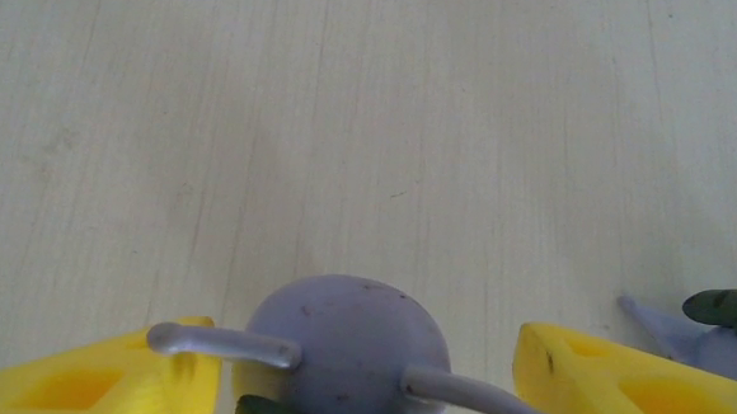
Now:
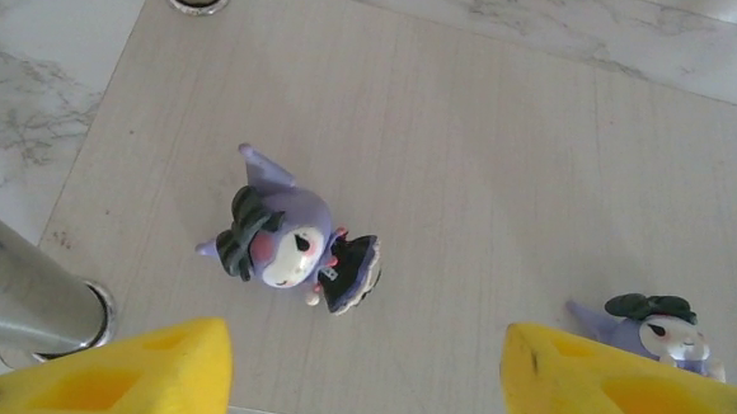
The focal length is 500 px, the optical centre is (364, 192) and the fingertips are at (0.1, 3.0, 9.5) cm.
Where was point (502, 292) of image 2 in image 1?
[520, 289]
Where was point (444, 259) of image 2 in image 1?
[426, 246]
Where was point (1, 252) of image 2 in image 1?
out of view
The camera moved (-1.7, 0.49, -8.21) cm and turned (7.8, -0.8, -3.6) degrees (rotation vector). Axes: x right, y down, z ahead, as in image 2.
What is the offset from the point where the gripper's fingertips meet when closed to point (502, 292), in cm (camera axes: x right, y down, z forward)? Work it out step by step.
Match in image 1: (520, 289)
Lens distortion: small
Corrected for the turn = (520, 289) rotated by (-7.8, 0.8, 3.6) degrees = (525, 373)
Disparity in y = 373 - 292 = 81 px
Pixels from centre = 373 - 192 = 181 px
Depth = (focal length * move down - pixels from centre * move ahead) / disparity = (500 * 0.49 - 181 * (-8.21)) / 81 = (245 - (-1486.01)) / 81 = 1731.01 / 81 = 21.4 cm
Right of the camera = (x - centre x) * depth / focal length = (502 - 364) * 21.4 / 500 = 5.9 cm
Down from the camera = (y - centre y) * depth / focal length = (292 - 192) * 21.4 / 500 = 4.3 cm
Offset = (right, down, depth) - fingertips = (5.9, 4.3, 21.4) - (0.1, 3.0, 9.5) = (5.8, 1.3, 11.9) cm
Would the fingertips close on that exact spot? no
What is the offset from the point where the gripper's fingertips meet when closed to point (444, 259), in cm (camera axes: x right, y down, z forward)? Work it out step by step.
Match in image 1: (426, 246)
Lens distortion: small
Corrected for the turn = (426, 246) rotated by (-7.8, 0.8, 3.6) degrees = (429, 321)
Disparity in y = 321 - 259 = 62 px
Pixels from centre = 321 - 192 = 129 px
Depth = (focal length * move down - pixels from centre * move ahead) / disparity = (500 * 0.49 - 129 * (-8.21)) / 62 = (245 - (-1059.09)) / 62 = 1304.09 / 62 = 21.0 cm
Right of the camera = (x - centre x) * depth / focal length = (444 - 364) * 21.0 / 500 = 3.4 cm
Down from the camera = (y - centre y) * depth / focal length = (259 - 192) * 21.0 / 500 = 2.8 cm
Offset = (right, down, depth) - fingertips = (3.4, 2.8, 21.0) - (0.1, 3.0, 9.5) = (3.3, -0.2, 11.5) cm
Would the fingertips close on that exact spot? no
